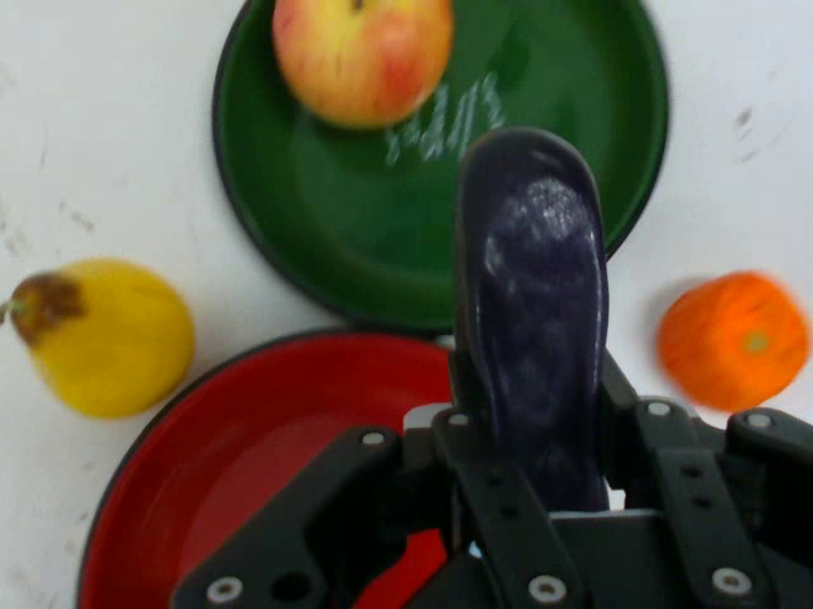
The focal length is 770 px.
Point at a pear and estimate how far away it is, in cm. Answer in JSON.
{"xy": [100, 338], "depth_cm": 32.8}
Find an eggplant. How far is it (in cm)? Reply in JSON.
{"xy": [535, 306], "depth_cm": 17.0}
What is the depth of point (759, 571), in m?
0.096
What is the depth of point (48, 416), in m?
0.389
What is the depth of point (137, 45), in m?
0.419
